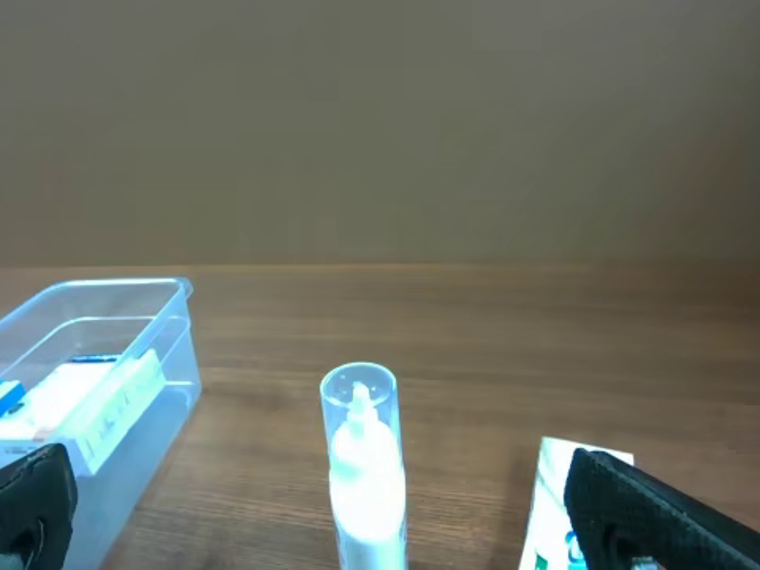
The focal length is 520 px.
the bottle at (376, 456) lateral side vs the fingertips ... Right.
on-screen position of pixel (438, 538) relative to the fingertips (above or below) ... Below.
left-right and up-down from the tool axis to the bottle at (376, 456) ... Right by 1.5cm; down by 6.8cm.
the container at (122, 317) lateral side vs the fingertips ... Left.
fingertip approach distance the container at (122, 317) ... 29.6cm.
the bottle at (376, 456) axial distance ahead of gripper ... 7.6cm.
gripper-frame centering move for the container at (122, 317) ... Left by 17.5cm; down by 12.8cm.
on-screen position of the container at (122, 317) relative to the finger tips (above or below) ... Above.
